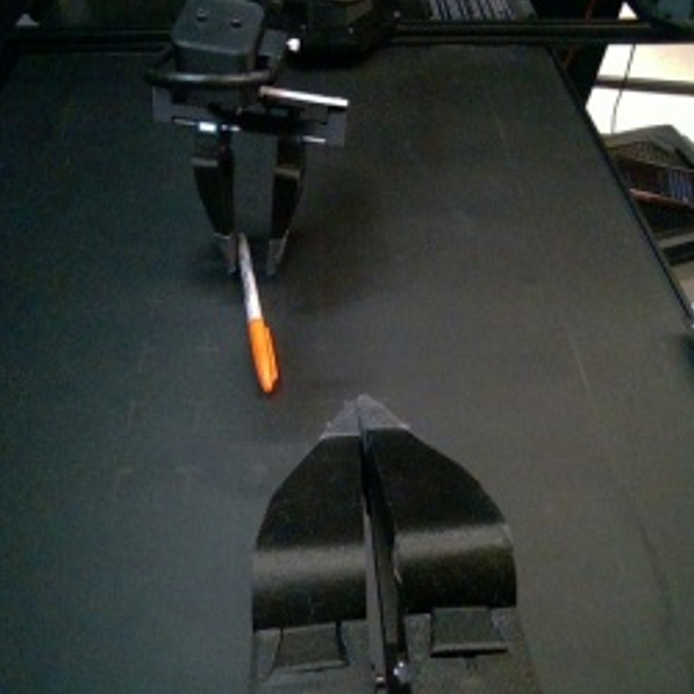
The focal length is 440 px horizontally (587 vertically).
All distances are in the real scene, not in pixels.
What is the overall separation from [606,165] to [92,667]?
1.931 feet

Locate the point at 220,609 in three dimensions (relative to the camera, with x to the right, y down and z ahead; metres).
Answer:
(-0.079, 0.122, 0.268)

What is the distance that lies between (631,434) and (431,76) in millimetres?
413

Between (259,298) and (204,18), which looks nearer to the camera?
(204,18)

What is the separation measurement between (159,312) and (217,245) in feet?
0.246

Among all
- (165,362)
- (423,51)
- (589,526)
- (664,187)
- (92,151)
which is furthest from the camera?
(664,187)

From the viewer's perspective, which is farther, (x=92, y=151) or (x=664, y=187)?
(x=664, y=187)

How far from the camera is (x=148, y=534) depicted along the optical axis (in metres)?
0.288

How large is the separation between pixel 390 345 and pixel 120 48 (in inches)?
20.02

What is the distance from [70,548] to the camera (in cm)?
28.3

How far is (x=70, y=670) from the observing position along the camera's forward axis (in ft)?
0.821

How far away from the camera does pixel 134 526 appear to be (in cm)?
29.0

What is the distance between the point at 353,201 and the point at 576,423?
0.852 ft

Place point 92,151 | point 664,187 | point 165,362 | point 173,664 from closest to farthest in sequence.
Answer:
point 173,664 → point 165,362 → point 92,151 → point 664,187

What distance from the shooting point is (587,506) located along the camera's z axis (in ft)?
1.002

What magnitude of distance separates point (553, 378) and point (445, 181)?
0.202 metres

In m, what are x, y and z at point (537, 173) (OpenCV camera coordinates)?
(0.212, -0.145, 0.483)

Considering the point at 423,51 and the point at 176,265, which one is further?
the point at 423,51

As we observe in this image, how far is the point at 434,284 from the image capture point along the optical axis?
40.0cm

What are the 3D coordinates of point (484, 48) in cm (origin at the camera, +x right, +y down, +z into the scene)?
(19.4, -31.6, 61.3)

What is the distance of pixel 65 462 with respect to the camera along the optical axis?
1.018ft

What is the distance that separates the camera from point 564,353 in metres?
0.368

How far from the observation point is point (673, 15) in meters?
0.622
